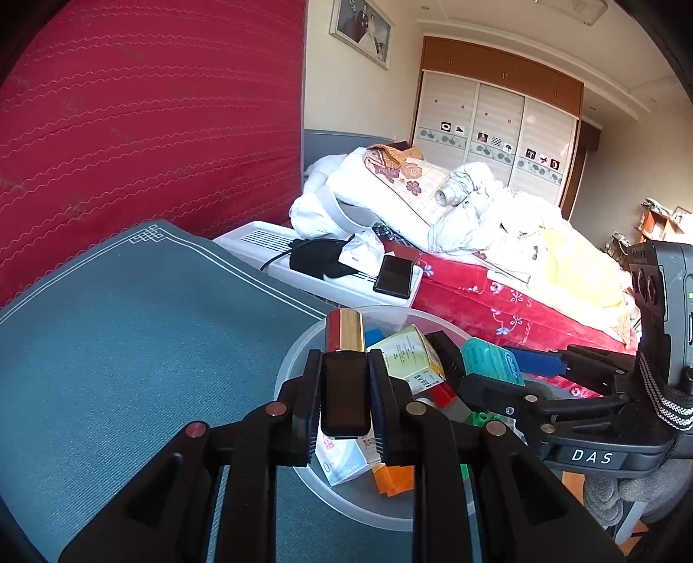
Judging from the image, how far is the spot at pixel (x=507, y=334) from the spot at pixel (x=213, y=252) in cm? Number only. 116.6
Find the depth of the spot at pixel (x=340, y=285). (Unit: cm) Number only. 56.1
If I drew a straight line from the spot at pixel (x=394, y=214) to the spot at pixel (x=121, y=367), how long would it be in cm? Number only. 109.0
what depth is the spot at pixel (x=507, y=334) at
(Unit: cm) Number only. 102.0
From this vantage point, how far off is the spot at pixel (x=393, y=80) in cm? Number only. 223.8
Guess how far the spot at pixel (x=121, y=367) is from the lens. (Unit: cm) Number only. 19.8
